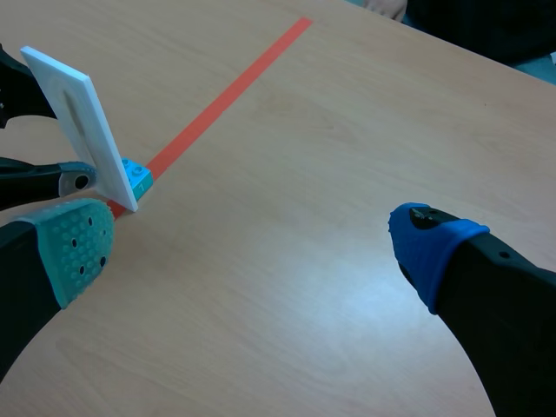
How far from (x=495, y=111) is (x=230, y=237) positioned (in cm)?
40.7

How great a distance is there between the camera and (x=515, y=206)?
15.11 inches

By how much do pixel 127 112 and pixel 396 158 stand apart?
1.042 feet

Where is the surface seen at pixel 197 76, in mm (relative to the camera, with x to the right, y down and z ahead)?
(-110, -166, 433)

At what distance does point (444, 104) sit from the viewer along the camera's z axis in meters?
0.462

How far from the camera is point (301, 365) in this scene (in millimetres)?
272

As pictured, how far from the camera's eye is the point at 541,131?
457mm

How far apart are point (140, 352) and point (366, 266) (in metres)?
0.208

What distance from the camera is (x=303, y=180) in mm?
368

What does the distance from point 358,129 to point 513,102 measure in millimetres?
253

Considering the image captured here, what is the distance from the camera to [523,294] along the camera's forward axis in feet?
0.215

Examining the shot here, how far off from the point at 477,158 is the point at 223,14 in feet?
1.363

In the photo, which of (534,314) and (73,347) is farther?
(73,347)

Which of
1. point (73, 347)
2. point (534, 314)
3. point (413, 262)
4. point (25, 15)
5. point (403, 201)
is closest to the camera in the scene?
point (534, 314)

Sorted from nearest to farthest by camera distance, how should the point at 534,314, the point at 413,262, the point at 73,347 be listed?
the point at 534,314 < the point at 413,262 < the point at 73,347

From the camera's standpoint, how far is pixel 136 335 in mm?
270

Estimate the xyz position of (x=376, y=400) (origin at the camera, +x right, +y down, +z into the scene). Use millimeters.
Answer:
(73, 153, 265)

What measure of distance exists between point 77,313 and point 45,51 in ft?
1.143

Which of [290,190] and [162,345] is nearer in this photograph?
[162,345]

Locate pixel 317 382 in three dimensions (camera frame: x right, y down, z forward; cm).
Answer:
(2.7, 13.9, 26.7)

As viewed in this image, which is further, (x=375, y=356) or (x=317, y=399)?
(x=375, y=356)

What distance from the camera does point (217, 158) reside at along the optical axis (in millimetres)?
369

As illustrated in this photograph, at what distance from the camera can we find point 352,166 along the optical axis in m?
0.386
